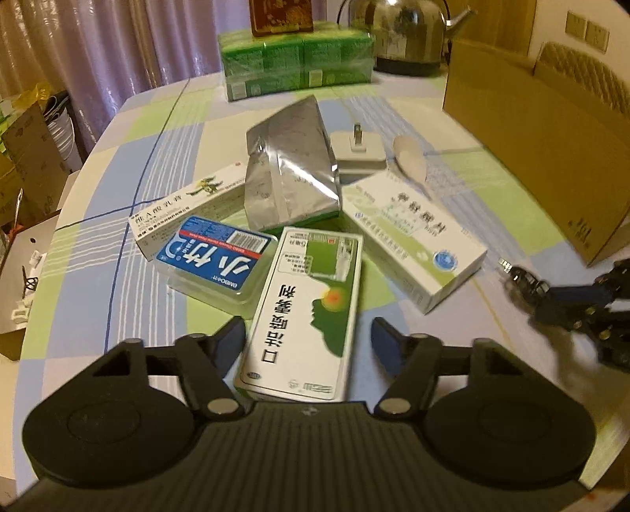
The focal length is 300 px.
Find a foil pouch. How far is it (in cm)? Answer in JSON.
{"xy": [291, 180], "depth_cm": 23.4}
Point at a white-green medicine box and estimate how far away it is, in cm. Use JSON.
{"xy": [296, 354], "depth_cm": 14.8}
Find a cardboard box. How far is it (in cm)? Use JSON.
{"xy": [530, 98], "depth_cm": 22.7}
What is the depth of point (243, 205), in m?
0.27
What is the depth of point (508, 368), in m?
0.07
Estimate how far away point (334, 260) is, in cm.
18.8
